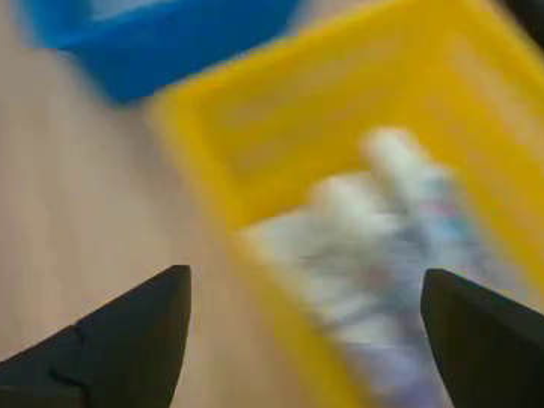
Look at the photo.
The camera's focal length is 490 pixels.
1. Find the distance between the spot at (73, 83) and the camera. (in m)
Somewhere near 0.212m.
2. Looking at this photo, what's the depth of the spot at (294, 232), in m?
Roughly 0.176m from the viewpoint.
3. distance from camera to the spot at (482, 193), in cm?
Looks like 18.7cm.
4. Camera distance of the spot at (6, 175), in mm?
Somewhere near 194mm.
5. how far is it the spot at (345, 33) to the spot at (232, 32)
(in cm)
Approximately 4.9cm.
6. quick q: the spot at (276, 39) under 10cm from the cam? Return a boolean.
False
